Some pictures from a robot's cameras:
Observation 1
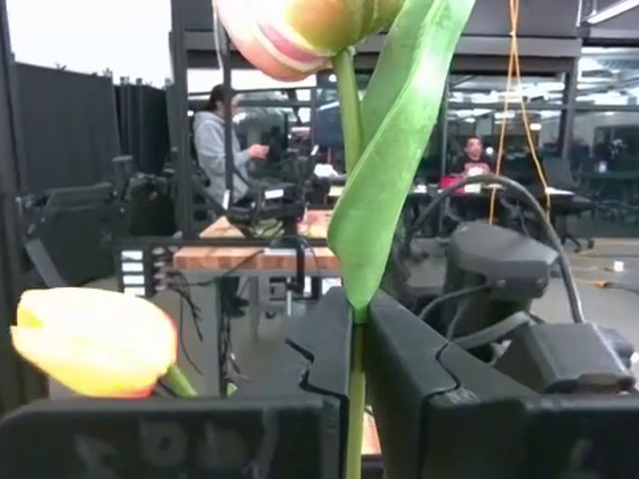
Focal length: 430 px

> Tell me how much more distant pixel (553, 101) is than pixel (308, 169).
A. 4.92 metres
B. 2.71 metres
B.
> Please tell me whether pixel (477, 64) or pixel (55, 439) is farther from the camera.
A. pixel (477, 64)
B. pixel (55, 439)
A.
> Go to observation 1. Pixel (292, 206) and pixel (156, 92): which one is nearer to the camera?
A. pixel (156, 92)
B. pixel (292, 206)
B.
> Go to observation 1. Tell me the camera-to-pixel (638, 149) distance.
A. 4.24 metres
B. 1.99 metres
A.
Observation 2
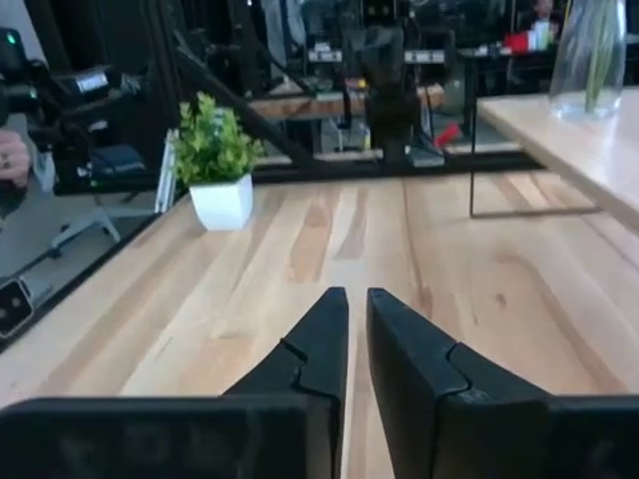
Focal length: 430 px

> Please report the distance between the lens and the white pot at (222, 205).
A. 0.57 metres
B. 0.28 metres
A.
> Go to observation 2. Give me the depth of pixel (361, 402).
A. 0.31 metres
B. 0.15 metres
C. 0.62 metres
A.
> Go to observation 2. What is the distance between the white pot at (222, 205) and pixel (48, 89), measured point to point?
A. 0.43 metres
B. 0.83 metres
A.
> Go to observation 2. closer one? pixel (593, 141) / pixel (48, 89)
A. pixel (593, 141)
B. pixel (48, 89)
A.
